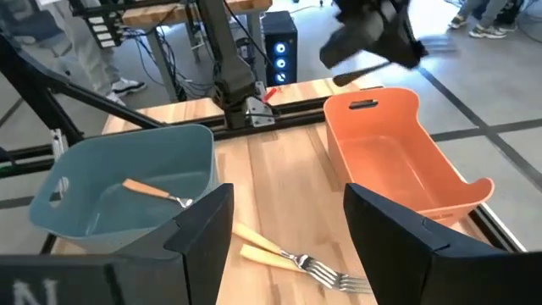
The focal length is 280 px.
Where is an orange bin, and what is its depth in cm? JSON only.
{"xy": [386, 156], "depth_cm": 56.6}
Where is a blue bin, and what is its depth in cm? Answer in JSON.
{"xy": [104, 215], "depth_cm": 52.4}
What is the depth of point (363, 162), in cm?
56.1
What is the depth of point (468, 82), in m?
2.15
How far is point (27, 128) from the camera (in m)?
2.14
